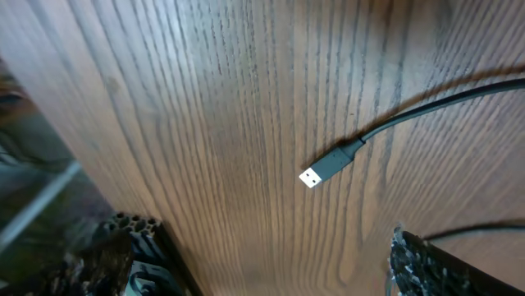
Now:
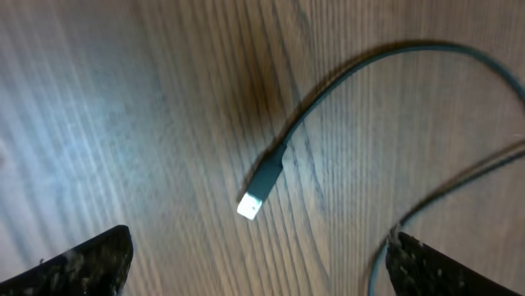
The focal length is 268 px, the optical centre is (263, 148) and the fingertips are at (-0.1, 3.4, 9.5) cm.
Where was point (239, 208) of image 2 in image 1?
[301, 175]
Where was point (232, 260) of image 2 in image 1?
[284, 205]
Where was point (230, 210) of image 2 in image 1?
[293, 172]
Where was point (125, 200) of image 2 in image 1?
[207, 140]
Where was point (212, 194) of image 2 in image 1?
[281, 157]
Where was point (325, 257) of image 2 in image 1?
[366, 229]
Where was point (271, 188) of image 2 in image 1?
[336, 172]
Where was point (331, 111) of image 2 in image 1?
[432, 121]
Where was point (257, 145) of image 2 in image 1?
[336, 130]
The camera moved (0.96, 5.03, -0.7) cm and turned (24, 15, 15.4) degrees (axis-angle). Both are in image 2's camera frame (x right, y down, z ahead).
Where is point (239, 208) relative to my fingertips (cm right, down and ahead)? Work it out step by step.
In image 1: (301, 175)
Lens distortion: small
With the camera's turn undone = (301, 175) rotated by (-24, -15, -15.4) degrees = (254, 296)
Disparity in y = 296 - 208 = 88 px
Pixels from centre = 296 - 148 = 148 px
Depth = (focal length * move down - pixels from centre * move ahead) / disparity = (268 * 5.03 - 148 * (-0.7)) / 88 = (1348.04 - (-103.6)) / 88 = 1451.64 / 88 = 16.5 cm
Right of the camera = (x - centre x) * depth / focal length = (239 - 263) * 16.5 / 268 = -1.5 cm
Down from the camera = (y - centre y) * depth / focal length = (208 - 148) * 16.5 / 268 = 3.7 cm
From the fingertips = (right, down, depth) - fingertips = (-1.5, 3.7, 16.5) - (-0.1, 3.4, 9.5) = (-1.4, 0.3, 7.0) cm
Is that point where the fingertips would close? no
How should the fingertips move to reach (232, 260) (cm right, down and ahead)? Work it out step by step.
In image 1: (284, 205)
Lens distortion: small
With the camera's turn undone = (284, 205) rotated by (-24, -15, -15.4) degrees = (245, 343)
Disparity in y = 343 - 260 = 83 px
Pixels from centre = 343 - 148 = 195 px
Depth = (focal length * move down - pixels from centre * move ahead) / disparity = (268 * 5.03 - 195 * (-0.7)) / 83 = (1348.04 - (-136.5)) / 83 = 1484.54 / 83 = 17.9 cm
Right of the camera = (x - centre x) * depth / focal length = (232 - 263) * 17.9 / 268 = -2.1 cm
Down from the camera = (y - centre y) * depth / focal length = (260 - 148) * 17.9 / 268 = 7.5 cm
From the fingertips = (right, down, depth) - fingertips = (-2.1, 7.5, 17.9) - (-0.1, 3.4, 9.5) = (-2.0, 4.1, 8.4) cm
Is that point where the fingertips would close? no
